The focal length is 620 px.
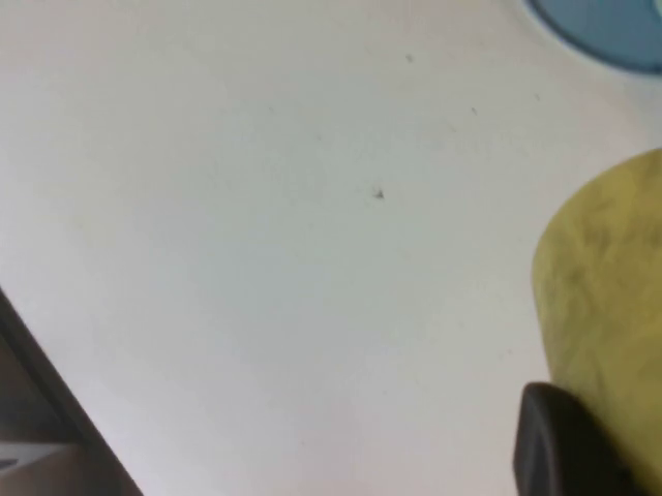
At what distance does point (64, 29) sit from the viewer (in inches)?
13.94

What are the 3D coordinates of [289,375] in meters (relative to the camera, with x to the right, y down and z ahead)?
(-0.019, 0.067, 0.349)

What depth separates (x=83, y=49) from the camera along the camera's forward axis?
0.351m

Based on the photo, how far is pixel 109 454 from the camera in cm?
36.1

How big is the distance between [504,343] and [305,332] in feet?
0.356

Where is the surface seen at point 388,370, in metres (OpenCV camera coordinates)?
(0.037, 0.064, 0.344)

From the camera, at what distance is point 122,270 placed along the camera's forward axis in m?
0.352

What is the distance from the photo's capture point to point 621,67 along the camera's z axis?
320 millimetres

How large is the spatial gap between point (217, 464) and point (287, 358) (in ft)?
0.241

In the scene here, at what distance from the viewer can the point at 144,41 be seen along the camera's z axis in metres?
0.347

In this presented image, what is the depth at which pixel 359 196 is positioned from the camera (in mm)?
336

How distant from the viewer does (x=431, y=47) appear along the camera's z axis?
0.334 metres

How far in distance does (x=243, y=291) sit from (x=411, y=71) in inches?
5.93

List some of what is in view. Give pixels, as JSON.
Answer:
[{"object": "cup", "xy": [605, 280]}]
